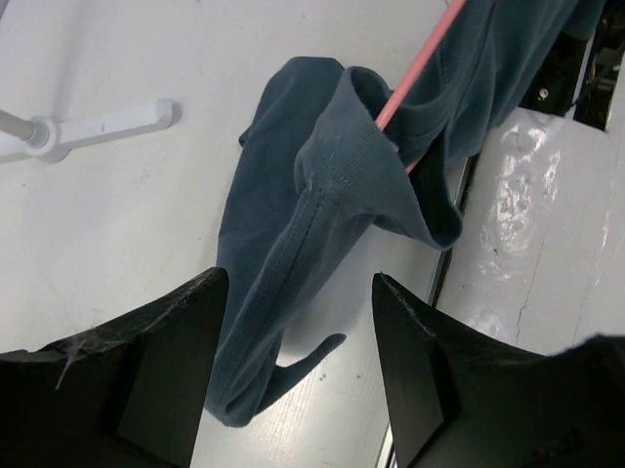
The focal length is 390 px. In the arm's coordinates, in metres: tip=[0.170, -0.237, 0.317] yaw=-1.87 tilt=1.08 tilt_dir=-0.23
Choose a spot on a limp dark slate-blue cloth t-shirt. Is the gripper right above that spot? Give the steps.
Limp dark slate-blue cloth t-shirt: at (319, 175)
Where the gripper would land: (343, 301)
Error right in the image ≈ 0.009 m, after correcting for the viewing angle (in raw pixels, the point is left of the landing spot)
Error up in the image ≈ 0.042 m
Image right, in the arm's axes = (cos(yaw), sin(yaw)) = (cos(-1.87), sin(-1.87)) = (-0.295, -0.956)
Image up, in the arm's axes = (-sin(yaw), cos(yaw)) = (0.956, -0.295)
Move = error right × image right + error up × image up = 0.009 × (-0.295, -0.956) + 0.042 × (0.956, -0.295) = (0.037, -0.021) m
New position = tip + move = (0.170, -0.237) + (0.037, -0.021) = (0.207, -0.258) m
Distance to move = √(0.037² + (-0.021)²) = 0.043 m
Lined up (within 0.02 m)? 0.043 ≥ 0.02, so no
